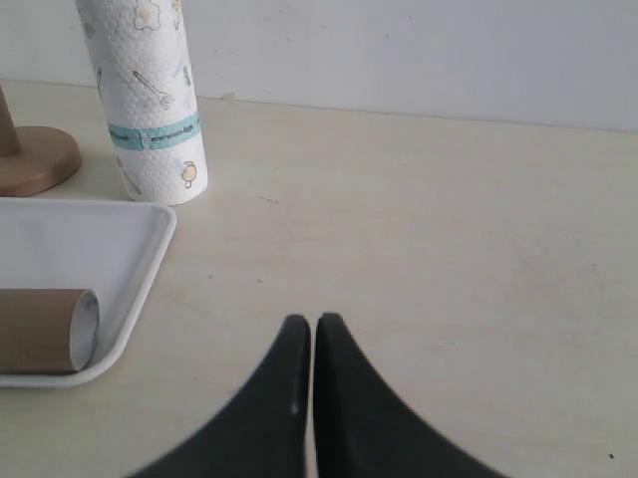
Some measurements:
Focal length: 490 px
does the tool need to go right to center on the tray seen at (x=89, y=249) no
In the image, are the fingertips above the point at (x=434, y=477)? Yes.
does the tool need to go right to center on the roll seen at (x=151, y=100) no
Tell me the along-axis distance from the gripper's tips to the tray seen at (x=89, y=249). The tray seen at (x=89, y=249): 277 mm.
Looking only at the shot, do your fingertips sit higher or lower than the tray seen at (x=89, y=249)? In the shot, the fingertips appear lower than the tray seen at (x=89, y=249).
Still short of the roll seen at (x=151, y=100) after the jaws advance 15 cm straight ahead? yes
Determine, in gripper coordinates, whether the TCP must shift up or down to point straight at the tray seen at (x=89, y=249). Move the gripper down.
